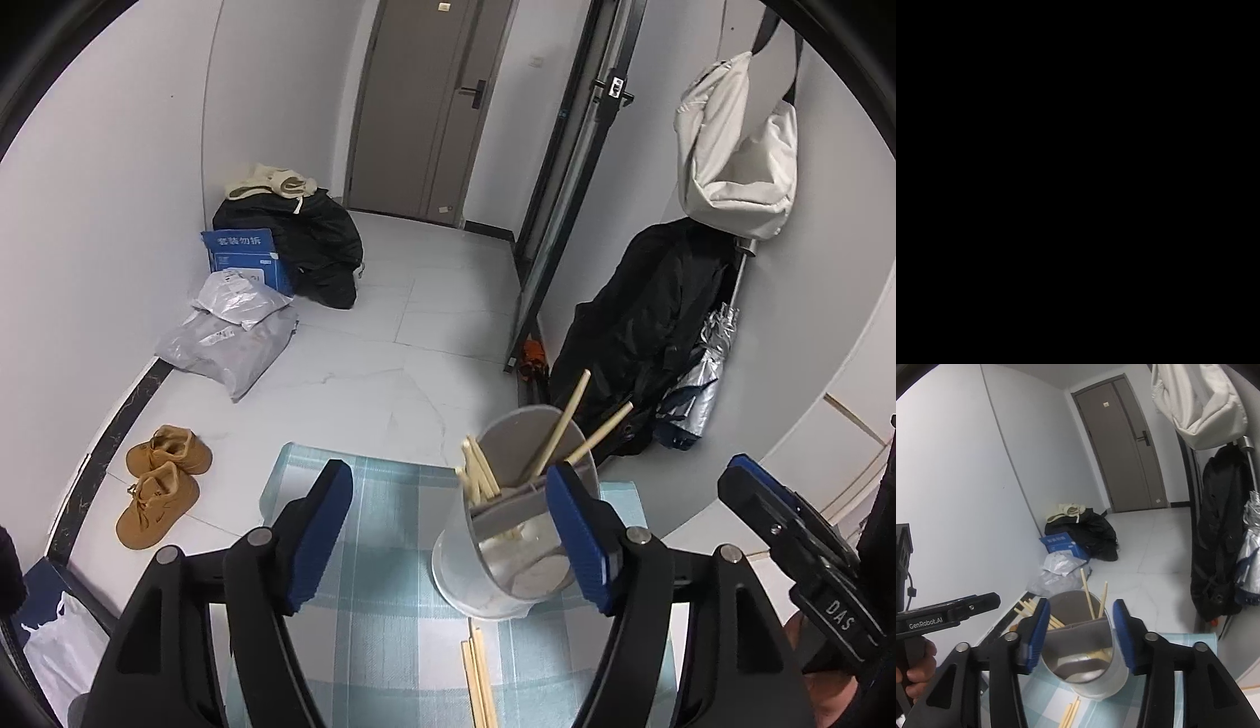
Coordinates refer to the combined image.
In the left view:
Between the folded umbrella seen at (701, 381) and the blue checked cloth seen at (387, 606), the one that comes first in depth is the blue checked cloth.
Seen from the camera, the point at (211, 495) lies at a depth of 65.9 cm.
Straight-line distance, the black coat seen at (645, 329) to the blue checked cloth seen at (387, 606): 45.0 cm.
